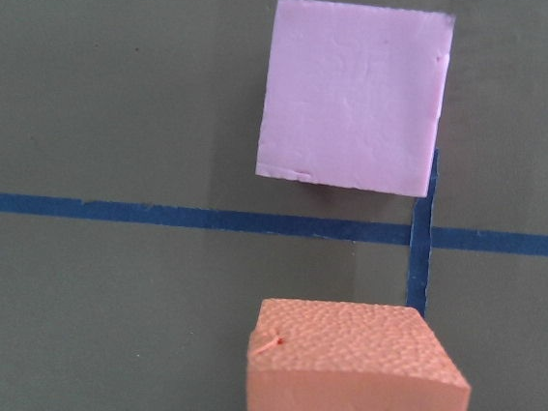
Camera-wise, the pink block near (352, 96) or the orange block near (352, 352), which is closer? orange block
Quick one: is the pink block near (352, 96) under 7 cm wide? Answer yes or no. Yes
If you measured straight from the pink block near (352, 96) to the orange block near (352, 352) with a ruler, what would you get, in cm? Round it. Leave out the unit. 8
